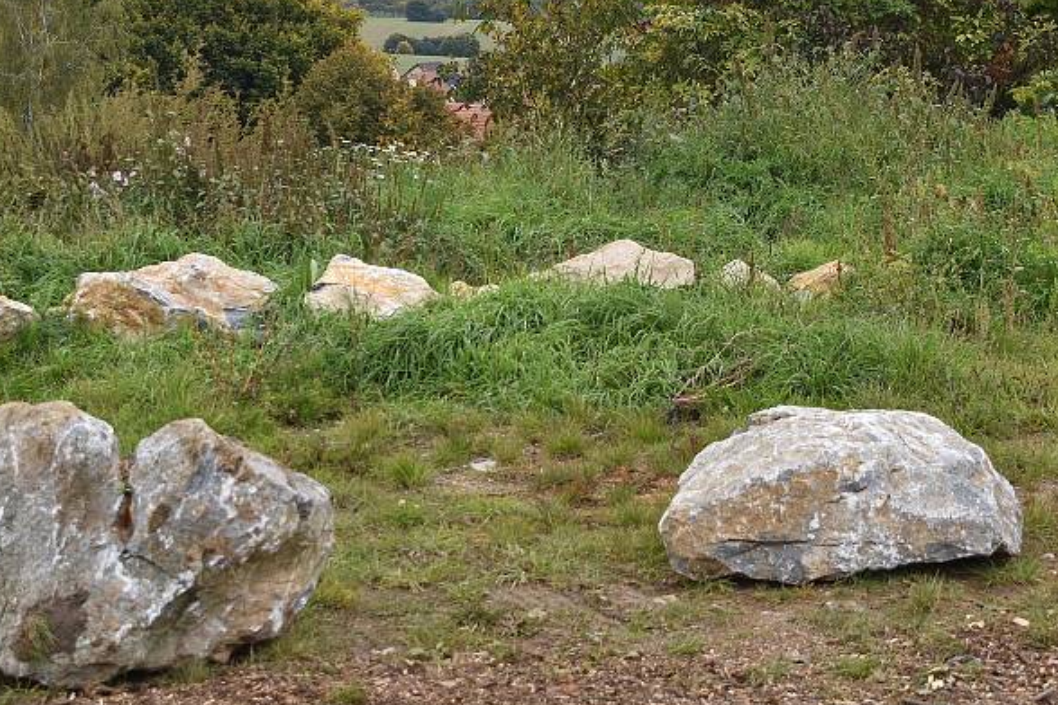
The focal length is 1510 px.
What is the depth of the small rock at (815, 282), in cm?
824.2
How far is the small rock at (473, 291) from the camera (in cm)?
827.3
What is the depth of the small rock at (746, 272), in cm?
809.4
